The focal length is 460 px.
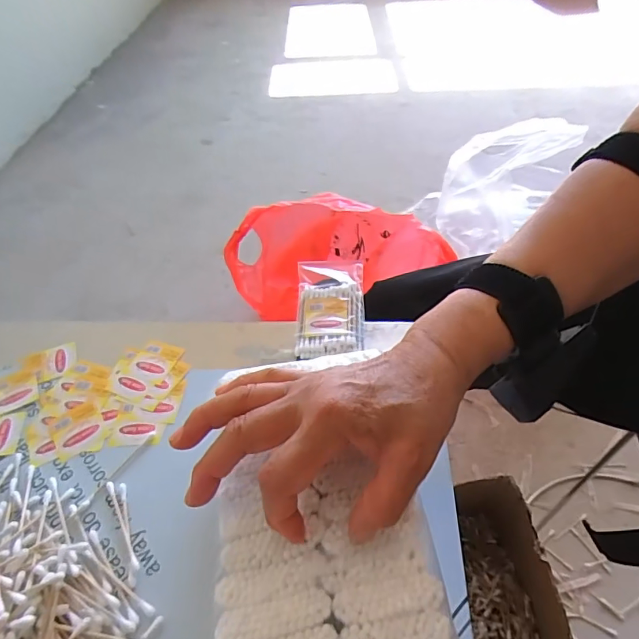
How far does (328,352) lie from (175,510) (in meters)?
0.174

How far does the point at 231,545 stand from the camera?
9.95 inches

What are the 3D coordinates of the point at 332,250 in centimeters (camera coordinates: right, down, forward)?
(3.1, -16.3, 107.7)

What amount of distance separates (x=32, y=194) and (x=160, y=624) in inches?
59.32

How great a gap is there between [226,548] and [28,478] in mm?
203

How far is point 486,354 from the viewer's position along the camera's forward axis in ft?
0.840

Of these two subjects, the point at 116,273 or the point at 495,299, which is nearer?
the point at 495,299

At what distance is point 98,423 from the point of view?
0.389 m

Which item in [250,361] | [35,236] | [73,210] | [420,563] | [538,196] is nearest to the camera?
[420,563]

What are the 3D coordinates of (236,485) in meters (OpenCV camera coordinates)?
(-0.048, 0.098, 0.274)

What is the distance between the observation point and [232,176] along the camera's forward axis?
1.462 metres

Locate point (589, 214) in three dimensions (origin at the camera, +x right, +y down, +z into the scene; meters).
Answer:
(0.151, -0.059, 0.254)

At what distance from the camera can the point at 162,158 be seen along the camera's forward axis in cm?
154.9

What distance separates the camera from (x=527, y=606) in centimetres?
60.9

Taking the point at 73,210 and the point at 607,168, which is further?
the point at 73,210

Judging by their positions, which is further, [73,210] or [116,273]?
[73,210]

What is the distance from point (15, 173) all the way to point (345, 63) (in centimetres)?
146.5

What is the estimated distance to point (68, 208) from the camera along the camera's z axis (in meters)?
1.415

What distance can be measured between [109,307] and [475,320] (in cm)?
108.3

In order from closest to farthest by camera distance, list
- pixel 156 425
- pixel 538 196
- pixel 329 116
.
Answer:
pixel 156 425
pixel 538 196
pixel 329 116

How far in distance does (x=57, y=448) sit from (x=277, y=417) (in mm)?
233

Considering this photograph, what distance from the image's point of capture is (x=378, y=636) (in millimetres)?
220

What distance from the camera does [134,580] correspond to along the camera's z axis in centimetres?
30.8
